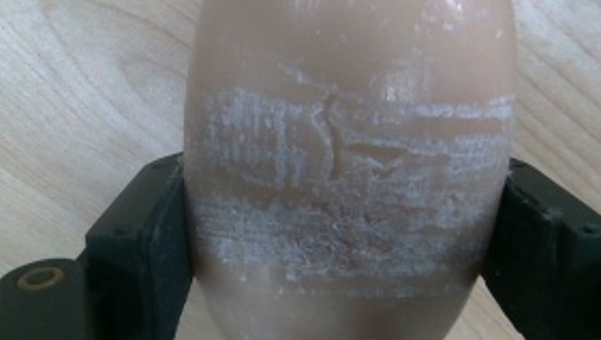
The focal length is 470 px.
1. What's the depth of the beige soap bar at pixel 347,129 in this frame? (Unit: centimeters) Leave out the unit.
6.6
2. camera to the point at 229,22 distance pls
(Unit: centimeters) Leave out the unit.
6.6
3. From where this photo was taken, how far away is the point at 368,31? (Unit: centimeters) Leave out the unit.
6.3
